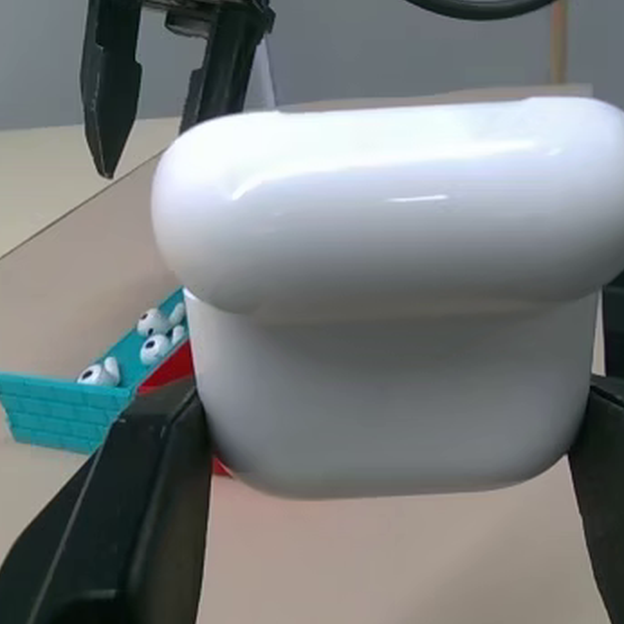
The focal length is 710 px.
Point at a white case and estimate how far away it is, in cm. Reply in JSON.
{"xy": [397, 267], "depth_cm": 6.8}
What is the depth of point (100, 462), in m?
0.073
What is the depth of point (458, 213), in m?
0.066
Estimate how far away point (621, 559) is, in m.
0.078
